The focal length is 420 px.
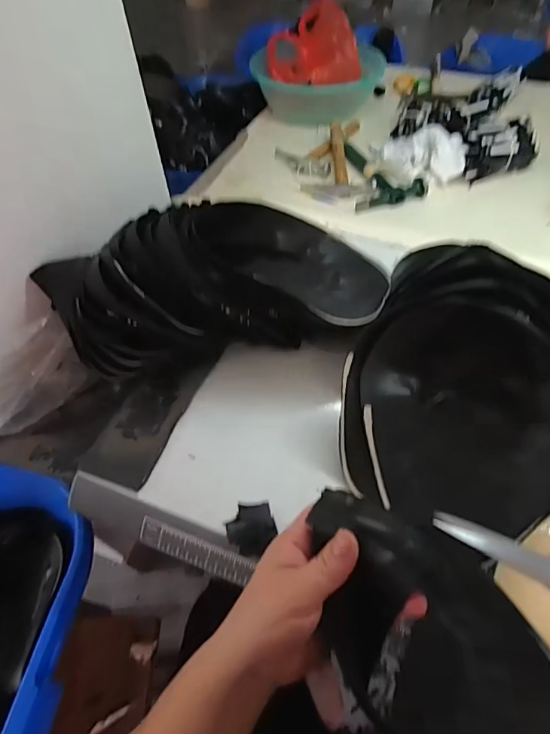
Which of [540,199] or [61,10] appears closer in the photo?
[61,10]

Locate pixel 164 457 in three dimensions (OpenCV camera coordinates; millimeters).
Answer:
(-113, 92, 435)

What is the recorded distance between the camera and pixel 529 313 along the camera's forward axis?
15.23 inches

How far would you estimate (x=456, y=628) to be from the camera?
1.088 feet

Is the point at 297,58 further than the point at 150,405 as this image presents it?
Yes

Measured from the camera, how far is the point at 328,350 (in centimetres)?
49.5

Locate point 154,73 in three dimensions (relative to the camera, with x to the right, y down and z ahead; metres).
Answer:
(-0.507, -1.237, 1.791)

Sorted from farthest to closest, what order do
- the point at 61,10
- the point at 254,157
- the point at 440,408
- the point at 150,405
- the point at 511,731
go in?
the point at 254,157 → the point at 61,10 → the point at 150,405 → the point at 440,408 → the point at 511,731

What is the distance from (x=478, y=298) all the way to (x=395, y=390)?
0.116 metres

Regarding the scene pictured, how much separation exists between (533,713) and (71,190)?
86.5 centimetres

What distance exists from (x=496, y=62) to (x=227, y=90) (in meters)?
1.677

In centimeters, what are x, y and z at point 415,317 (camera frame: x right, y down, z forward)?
(13.7, -4.8, 41.3)

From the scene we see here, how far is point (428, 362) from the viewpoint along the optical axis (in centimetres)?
41.2

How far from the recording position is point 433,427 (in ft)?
1.328

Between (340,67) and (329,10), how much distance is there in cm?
14.2

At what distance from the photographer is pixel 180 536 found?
1.313 ft

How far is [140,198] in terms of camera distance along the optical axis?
81.3 centimetres

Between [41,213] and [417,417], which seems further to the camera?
[41,213]

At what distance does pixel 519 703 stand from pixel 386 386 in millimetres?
260

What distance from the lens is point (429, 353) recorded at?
1.351ft

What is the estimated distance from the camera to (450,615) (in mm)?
336

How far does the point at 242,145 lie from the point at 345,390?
2.374 feet

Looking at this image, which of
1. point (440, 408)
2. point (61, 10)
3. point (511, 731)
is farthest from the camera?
point (61, 10)
